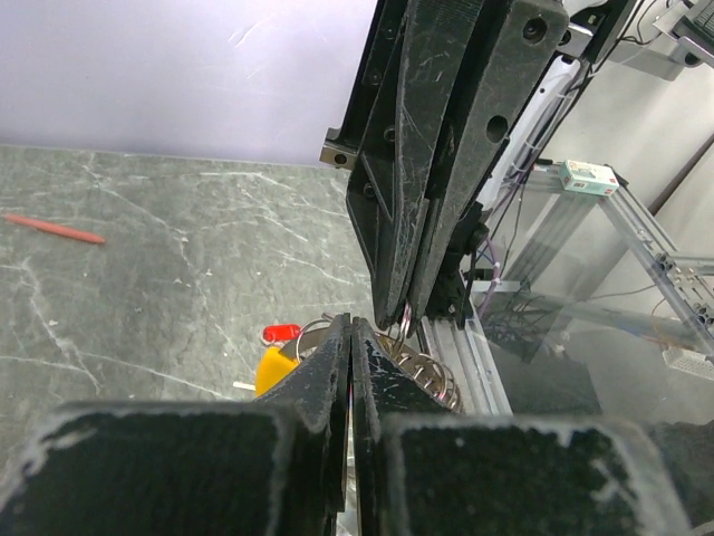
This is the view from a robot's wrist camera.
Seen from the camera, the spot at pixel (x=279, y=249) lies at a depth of 656 mm.
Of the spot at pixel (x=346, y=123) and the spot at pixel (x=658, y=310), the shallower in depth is the spot at pixel (x=346, y=123).
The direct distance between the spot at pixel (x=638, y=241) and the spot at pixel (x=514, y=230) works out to 254 mm.
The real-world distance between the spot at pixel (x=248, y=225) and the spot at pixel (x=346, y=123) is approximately 501 mm.
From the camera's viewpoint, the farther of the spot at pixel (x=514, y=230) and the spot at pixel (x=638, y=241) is the spot at pixel (x=514, y=230).
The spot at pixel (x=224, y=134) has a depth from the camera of 786 mm.
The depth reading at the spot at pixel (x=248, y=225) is 677 mm.
